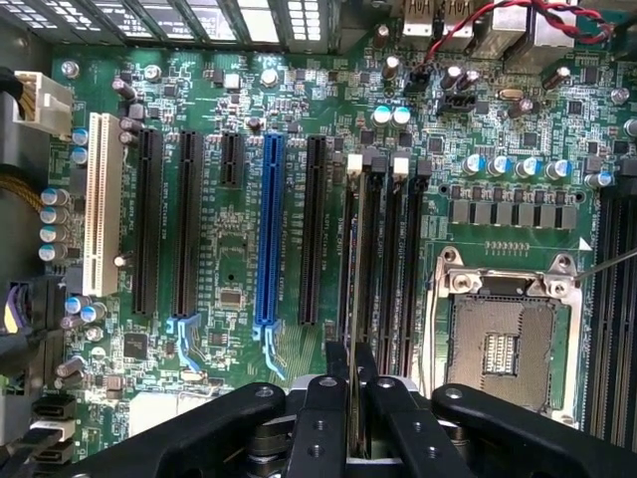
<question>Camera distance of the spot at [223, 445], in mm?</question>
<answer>around 91 millimeters</answer>
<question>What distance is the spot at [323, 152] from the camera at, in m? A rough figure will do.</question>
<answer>around 0.19 meters</answer>
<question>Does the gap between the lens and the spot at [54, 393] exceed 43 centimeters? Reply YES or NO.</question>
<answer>NO</answer>
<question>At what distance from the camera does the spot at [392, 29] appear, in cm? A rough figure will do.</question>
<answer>around 19 centimeters</answer>
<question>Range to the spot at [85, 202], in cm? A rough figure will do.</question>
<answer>around 20 centimeters</answer>
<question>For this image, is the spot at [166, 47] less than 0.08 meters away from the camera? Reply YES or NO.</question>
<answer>NO</answer>
